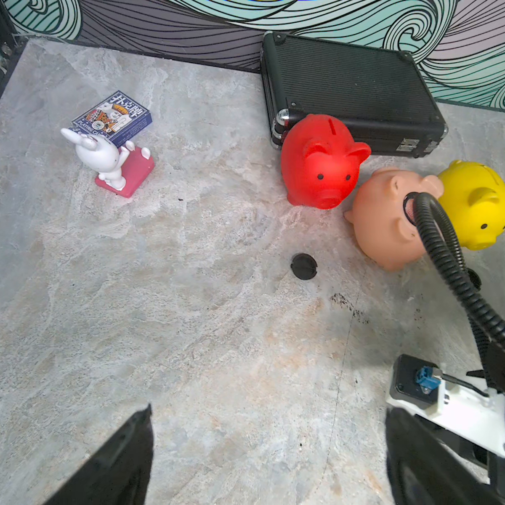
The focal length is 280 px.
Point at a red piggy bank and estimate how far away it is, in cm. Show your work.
Location: (320, 158)
Edges: (282, 146), (356, 181)
Span in the image = √((356 − 282)² + (181 − 146)²) = 82 px
Real span ≈ 11.0 cm
Distance = focal length × real span / span in the image = 280 × 11.0 / 82 = 37.6 cm
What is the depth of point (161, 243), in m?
0.361
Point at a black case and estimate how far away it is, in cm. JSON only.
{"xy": [362, 85], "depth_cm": 45.8}
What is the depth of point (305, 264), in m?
0.378
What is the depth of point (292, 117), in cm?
41.4
